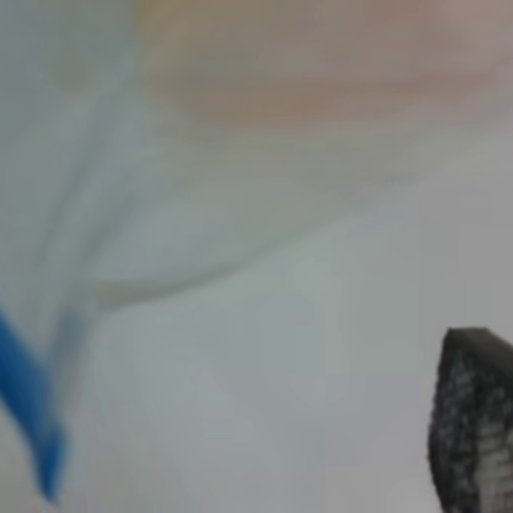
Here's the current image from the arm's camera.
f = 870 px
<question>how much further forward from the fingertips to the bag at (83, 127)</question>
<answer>About 18.9 cm, forward only.</answer>
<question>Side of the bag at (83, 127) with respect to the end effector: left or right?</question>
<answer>For the bag at (83, 127), it's left.</answer>
